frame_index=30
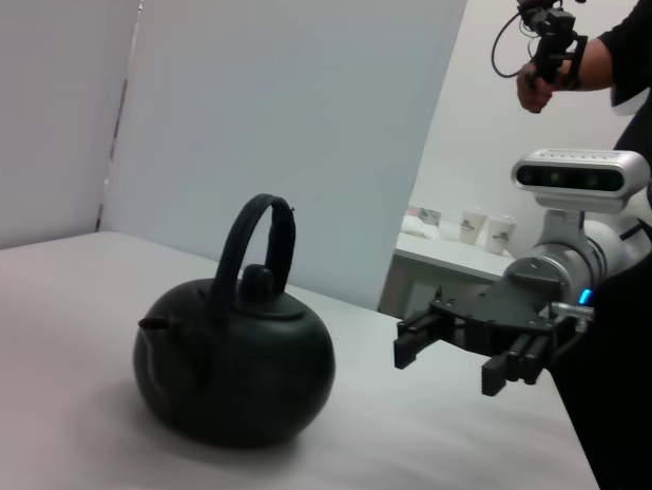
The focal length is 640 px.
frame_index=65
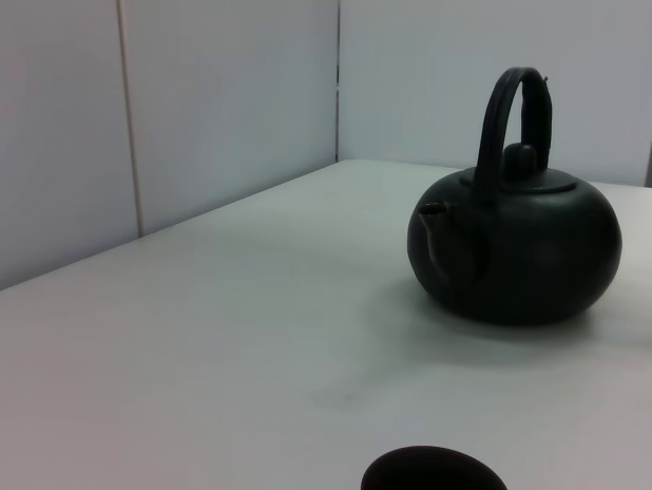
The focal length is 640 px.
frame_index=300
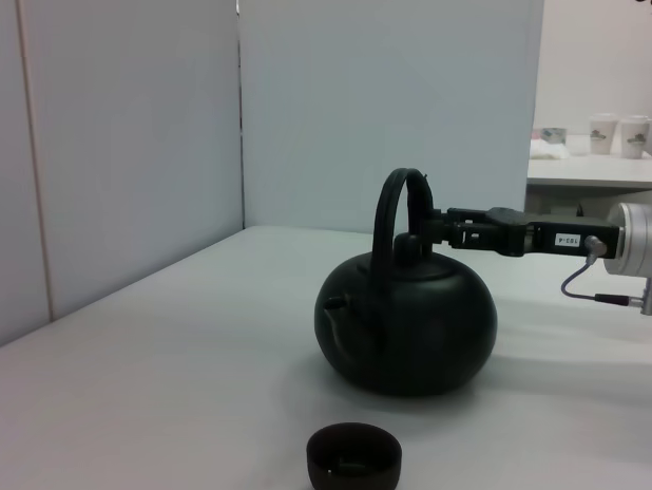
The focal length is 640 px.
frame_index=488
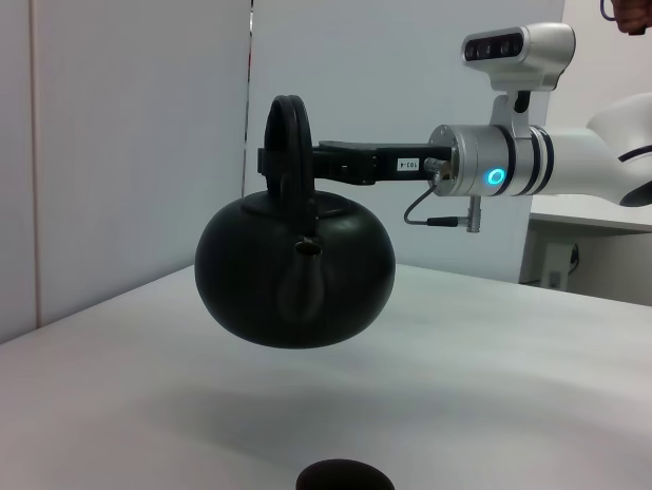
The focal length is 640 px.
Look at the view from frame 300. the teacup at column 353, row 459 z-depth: 370 mm.
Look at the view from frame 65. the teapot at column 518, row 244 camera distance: 375 mm.
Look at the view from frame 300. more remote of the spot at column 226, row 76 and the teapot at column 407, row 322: The spot at column 226, row 76.
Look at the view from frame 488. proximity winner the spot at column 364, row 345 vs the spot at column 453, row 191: The spot at column 453, row 191.
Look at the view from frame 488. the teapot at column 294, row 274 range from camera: 369 mm.
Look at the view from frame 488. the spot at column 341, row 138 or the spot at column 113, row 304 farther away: The spot at column 341, row 138.
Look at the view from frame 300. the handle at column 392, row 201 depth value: 433 mm.
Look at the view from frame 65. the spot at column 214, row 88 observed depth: 658 mm.
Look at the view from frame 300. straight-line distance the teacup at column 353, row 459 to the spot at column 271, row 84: 646 mm.
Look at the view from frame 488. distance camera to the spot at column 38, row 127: 547 mm.
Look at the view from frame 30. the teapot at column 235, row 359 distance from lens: 374 mm.
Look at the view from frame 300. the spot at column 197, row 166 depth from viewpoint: 828 mm.
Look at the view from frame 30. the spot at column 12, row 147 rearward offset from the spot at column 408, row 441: 183 mm.
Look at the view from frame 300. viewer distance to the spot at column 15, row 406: 450 mm.
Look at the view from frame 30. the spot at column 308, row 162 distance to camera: 831 mm.
